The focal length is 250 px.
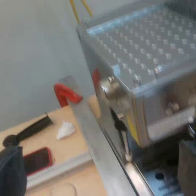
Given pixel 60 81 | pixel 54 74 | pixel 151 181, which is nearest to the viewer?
pixel 151 181

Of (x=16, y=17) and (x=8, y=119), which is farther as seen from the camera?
(x=8, y=119)

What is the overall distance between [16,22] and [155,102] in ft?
2.244

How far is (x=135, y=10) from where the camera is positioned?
0.478 meters

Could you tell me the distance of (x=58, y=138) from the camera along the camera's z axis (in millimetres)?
684

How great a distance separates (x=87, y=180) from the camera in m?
0.578

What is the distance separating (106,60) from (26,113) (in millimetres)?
749

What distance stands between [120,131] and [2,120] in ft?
2.301

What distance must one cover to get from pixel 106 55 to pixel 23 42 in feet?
1.922

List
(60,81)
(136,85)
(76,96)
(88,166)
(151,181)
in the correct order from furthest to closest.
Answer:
(60,81), (76,96), (88,166), (151,181), (136,85)

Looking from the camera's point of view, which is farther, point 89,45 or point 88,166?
point 88,166

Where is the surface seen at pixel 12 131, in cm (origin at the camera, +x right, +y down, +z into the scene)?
(-26.3, 10.3, 75.8)

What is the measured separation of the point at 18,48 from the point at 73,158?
483 millimetres

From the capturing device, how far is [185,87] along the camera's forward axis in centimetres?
30.0

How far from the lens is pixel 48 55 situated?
3.046 feet

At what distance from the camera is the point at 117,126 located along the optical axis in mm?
449

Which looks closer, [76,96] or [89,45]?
[89,45]

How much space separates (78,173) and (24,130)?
0.227 m

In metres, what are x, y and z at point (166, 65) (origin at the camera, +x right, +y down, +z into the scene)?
(0.081, -0.038, 0.296)

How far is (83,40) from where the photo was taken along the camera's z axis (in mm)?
444

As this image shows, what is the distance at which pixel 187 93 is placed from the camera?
30.7 cm

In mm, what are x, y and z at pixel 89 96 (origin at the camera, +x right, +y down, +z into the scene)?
(-28, -5, 874)

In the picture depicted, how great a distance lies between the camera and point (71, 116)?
760 mm
